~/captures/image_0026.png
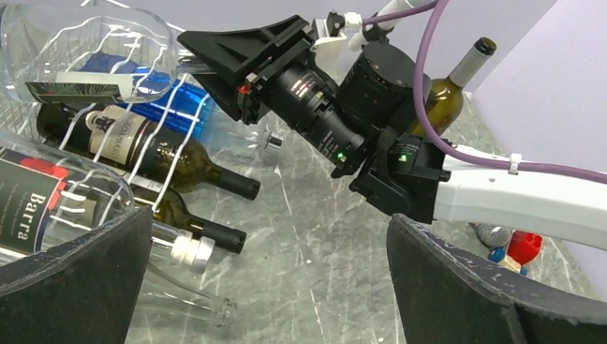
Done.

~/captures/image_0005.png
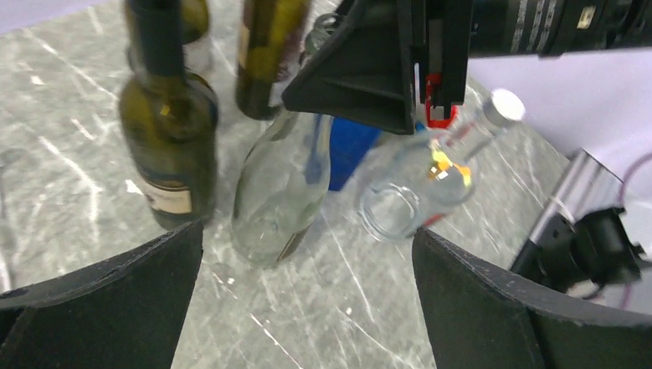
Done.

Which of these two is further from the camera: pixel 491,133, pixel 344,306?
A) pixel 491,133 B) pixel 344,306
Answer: B
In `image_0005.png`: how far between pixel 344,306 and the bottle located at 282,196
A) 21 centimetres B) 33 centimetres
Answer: A
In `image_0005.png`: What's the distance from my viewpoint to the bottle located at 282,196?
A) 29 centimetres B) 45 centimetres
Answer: A
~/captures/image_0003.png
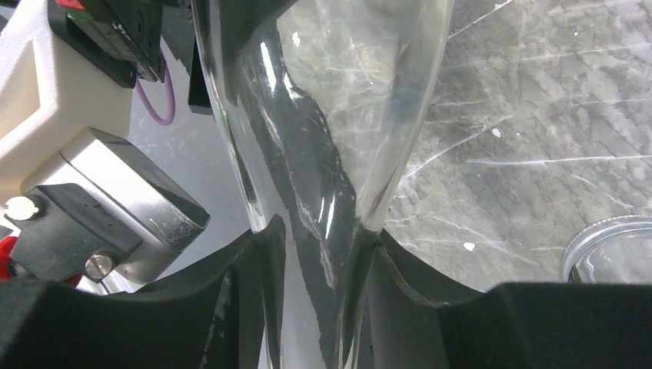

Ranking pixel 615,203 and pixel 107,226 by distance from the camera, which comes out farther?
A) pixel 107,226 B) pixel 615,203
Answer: B
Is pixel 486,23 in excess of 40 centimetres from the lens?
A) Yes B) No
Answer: B
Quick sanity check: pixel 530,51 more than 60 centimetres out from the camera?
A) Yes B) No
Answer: B
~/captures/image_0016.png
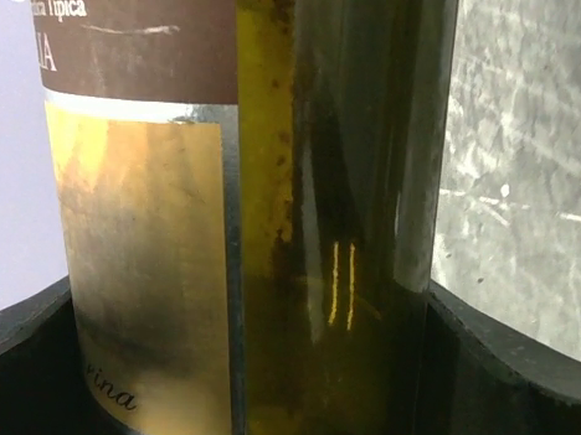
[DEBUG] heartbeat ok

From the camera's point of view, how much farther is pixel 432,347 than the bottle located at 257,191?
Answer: 4 centimetres
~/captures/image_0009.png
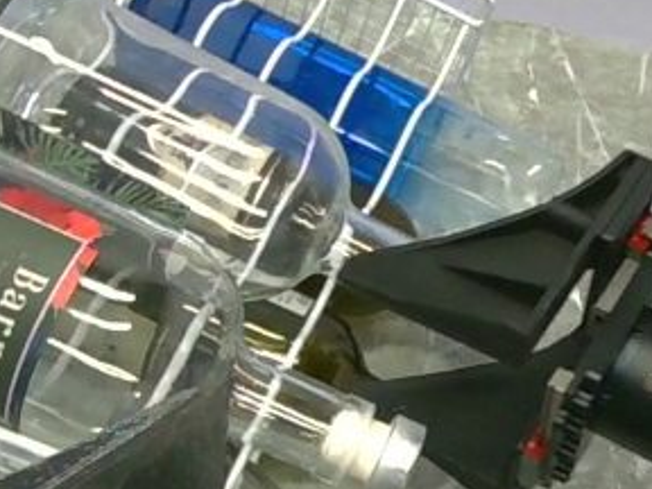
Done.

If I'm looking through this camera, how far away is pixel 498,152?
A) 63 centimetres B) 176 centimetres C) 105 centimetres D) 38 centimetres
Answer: A
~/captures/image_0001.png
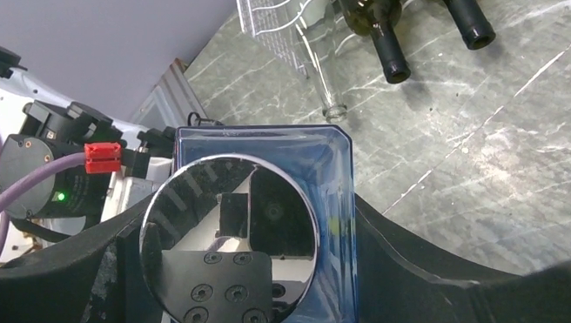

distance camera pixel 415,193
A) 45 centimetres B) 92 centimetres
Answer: A
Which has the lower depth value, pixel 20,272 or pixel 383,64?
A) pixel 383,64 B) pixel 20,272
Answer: B
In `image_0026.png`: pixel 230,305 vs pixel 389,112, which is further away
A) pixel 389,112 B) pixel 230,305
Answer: B
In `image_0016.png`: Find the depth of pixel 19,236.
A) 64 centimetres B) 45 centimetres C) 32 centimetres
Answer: A
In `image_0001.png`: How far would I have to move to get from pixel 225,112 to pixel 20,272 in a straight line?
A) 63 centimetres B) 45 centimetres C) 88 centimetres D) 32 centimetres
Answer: A
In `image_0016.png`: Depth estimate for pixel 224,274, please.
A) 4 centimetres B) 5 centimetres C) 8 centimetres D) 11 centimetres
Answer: C
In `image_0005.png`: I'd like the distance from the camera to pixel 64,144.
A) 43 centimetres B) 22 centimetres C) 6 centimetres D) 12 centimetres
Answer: A
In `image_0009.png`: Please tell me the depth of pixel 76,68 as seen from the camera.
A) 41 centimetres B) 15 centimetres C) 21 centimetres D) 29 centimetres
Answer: A
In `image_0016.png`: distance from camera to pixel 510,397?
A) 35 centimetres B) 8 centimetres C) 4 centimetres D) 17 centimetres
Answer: B
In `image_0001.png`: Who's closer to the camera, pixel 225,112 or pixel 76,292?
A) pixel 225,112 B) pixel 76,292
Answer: B
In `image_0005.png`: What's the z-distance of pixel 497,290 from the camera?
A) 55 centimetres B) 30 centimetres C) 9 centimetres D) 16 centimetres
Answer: C
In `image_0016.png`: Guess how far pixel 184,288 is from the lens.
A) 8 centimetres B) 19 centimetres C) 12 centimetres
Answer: A
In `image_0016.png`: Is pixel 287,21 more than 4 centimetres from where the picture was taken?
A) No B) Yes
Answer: B
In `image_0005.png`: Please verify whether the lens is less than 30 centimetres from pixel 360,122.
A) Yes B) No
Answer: A
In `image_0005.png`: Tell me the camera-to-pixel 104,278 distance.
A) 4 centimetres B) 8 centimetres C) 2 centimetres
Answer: B
